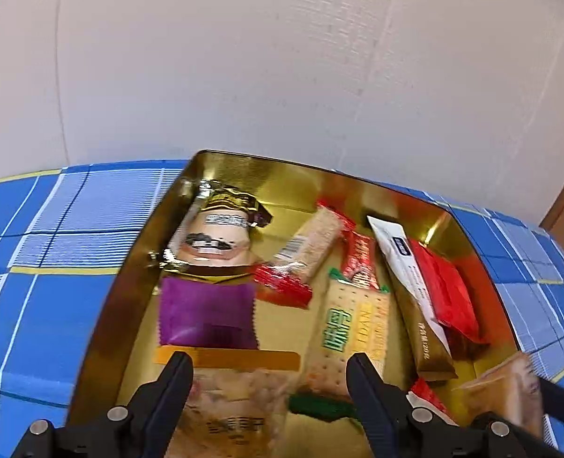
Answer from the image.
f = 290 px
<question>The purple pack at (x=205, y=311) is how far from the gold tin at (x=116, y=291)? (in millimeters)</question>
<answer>Looks like 53 millimeters.</answer>
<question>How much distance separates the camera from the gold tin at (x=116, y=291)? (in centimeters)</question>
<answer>The gold tin at (x=116, y=291) sits about 13.2 centimeters away.</answer>
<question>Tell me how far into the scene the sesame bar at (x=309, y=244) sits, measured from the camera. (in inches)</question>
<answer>8.7 inches or so.</answer>
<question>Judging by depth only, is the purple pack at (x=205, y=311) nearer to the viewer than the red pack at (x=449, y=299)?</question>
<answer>yes</answer>
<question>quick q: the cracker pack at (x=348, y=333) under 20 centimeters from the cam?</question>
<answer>yes</answer>
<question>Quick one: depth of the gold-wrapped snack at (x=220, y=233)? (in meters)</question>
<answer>Maybe 0.209 meters.</answer>
